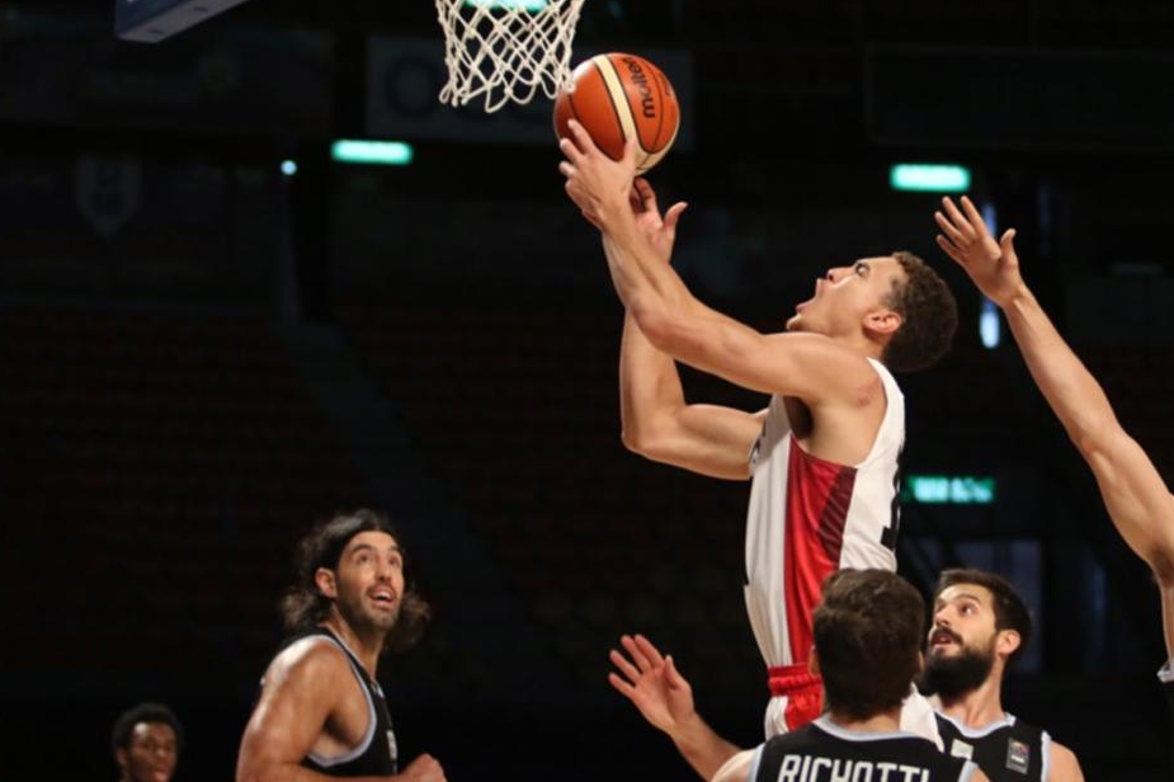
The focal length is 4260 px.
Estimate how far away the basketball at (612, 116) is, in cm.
910.2
